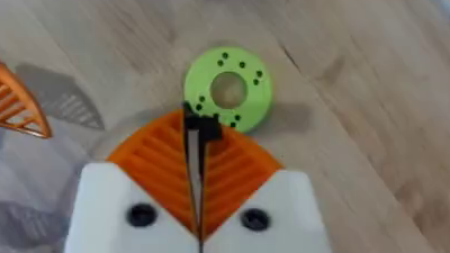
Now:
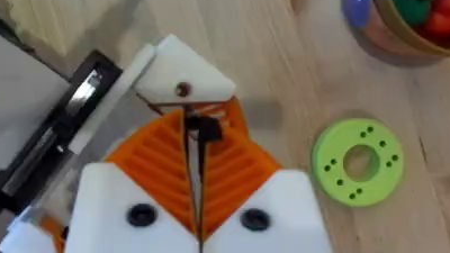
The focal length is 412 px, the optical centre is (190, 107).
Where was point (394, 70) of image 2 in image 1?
out of view
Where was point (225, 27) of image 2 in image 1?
[55, 9]
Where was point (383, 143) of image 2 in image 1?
[242, 64]
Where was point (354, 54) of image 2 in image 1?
out of view
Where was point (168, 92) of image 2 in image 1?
out of view
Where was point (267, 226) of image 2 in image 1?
on the gripper
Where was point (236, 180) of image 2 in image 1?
on the gripper
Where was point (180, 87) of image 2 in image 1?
out of view
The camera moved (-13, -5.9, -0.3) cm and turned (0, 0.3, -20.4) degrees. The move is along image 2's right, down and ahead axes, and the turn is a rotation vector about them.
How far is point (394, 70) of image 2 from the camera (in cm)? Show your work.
Same point in image 1: out of view, so can't triangulate
Estimated depth ≈ 42.6 cm
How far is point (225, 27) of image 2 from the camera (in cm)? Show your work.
Same point in image 1: (55, 9)
Lens distortion: small
Corrected for the turn = (55, 9) rotated by (0, -0.3, 20.4) degrees = (95, -32)
Shift in x = 95 − 225 = -130 px
Pixels from centre = 95 − 190 = -95 px
Depth = (focal length × move right − pixels from centre × move ahead) ÷ shift = (412 × (-13) − (-95) × (-0.3)) ÷ (-130) = (-5356 − 28.5) ÷ (-130) = -5384.5 ÷ (-130) = 41.4 cm
